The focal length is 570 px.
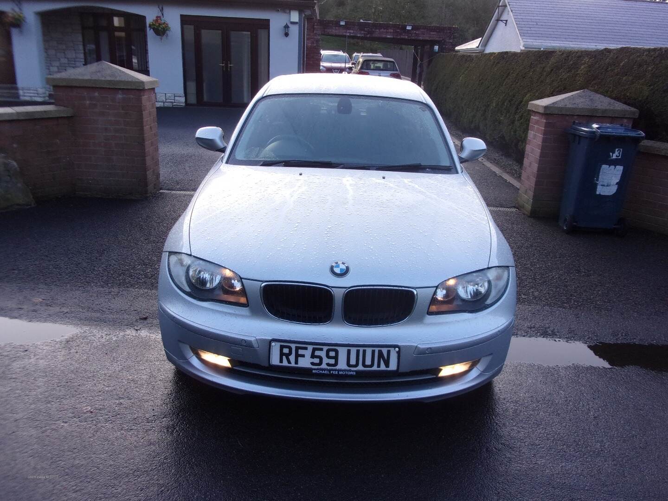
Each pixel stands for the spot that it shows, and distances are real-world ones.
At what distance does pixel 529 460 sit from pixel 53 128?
6.02 metres

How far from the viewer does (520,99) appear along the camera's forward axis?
10.6m

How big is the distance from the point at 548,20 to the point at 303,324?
28566mm

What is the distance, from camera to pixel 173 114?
15648 millimetres

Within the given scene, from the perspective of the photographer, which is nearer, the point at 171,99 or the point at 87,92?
the point at 87,92

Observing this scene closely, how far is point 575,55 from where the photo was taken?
9180mm

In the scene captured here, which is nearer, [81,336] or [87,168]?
[81,336]

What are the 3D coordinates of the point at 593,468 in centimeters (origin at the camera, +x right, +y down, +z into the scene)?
(119, 100, 263)

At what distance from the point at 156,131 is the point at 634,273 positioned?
556 cm

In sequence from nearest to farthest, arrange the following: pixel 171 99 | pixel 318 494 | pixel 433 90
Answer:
1. pixel 318 494
2. pixel 171 99
3. pixel 433 90

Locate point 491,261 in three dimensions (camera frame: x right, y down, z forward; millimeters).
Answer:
(772, 56, 2816)

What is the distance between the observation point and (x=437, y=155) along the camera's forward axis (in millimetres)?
3965

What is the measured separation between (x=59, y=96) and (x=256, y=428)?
17.5 feet

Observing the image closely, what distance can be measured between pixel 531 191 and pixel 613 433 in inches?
174

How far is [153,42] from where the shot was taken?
17.2 metres

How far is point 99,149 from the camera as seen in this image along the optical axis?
6.64m

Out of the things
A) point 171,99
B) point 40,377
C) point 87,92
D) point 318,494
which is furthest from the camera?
point 171,99

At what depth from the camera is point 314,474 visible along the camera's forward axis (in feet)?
8.25

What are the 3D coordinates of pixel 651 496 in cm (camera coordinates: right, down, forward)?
(136, 105, 246)

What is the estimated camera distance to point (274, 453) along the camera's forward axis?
263cm

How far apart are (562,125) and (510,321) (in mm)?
4627

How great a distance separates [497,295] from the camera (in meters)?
2.78

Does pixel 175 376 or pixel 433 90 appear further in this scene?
pixel 433 90
